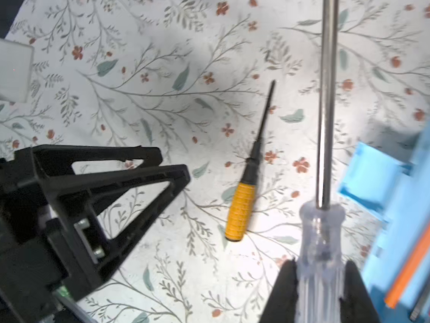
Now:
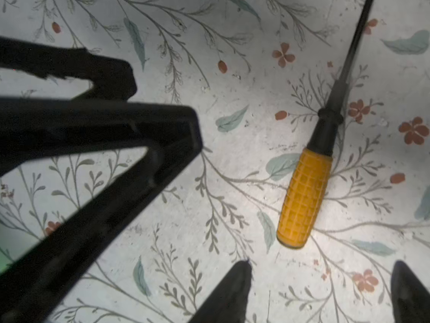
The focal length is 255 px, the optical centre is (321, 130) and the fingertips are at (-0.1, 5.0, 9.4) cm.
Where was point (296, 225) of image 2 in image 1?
[233, 226]
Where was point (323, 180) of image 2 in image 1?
[249, 198]
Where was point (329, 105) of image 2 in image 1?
[251, 155]
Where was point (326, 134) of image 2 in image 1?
[250, 172]
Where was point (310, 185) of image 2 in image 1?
[240, 202]
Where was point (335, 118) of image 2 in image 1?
[253, 162]
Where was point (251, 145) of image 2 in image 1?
[212, 183]
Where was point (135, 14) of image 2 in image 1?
[147, 116]
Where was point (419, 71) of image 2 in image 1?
[300, 131]
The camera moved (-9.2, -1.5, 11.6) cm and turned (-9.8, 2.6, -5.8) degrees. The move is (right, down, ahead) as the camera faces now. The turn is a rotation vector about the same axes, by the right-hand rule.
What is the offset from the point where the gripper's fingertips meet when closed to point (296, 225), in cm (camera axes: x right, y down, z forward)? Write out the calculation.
Same point in image 1: (233, 226)
Lens distortion: small
With the camera's turn undone = (233, 226) rotated by (9.8, -2.6, 5.8) degrees = (217, 171)
Parallax in x = 217 − 296 = -79 px
Pixels from centre = 217 − 321 = -104 px
Depth = (focal length × move right − pixels from centre × move ahead) / parallax = (255 × (-9.2) − (-104) × 11.6) / (-79) = (-2346 − (-1206.4)) / (-79) = -1139.6 / (-79) = 14.4 cm
Right of the camera ≈ -1.4 cm
Down from the camera ≈ 5.0 cm
Offset = (right, down, depth) − fingertips = (-1.4, 5.0, 14.4) − (-0.1, 5.0, 9.4) = (-1.3, 0.0, 5.0) cm
If I closed now, would that point be between the fingertips? no
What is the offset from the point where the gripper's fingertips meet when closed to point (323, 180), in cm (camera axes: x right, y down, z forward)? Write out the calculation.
Same point in image 1: (249, 198)
Lens distortion: small
With the camera's turn undone = (249, 198) rotated by (9.8, -2.6, 5.8) degrees = (234, 146)
Parallax in x = 234 − 323 = -89 px
Pixels from centre = 234 − 321 = -87 px
Depth = (focal length × move right − pixels from centre × move ahead) / parallax = (255 × (-9.2) − (-87) × 11.6) / (-89) = (-2346 − (-1009.2)) / (-89) = -1336.8 / (-89) = 15.0 cm
Right of the camera ≈ 0.1 cm
Down from the camera ≈ 2.8 cm
Offset = (right, down, depth) − fingertips = (0.1, 2.8, 15.0) − (-0.1, 5.0, 9.4) = (0.2, -2.2, 5.6) cm
If I closed now, would that point be between the fingertips? no
